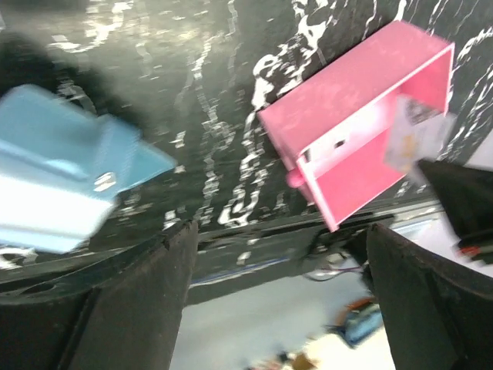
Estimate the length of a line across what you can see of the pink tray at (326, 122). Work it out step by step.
True size ~ 18.6 cm
Opposite edges: (287, 178), (450, 66)
Size in the image = sqrt((450 - 287)**2 + (178 - 66)**2) = 198 px
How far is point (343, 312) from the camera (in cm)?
92.3
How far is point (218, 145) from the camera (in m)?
0.318
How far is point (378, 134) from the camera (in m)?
0.430
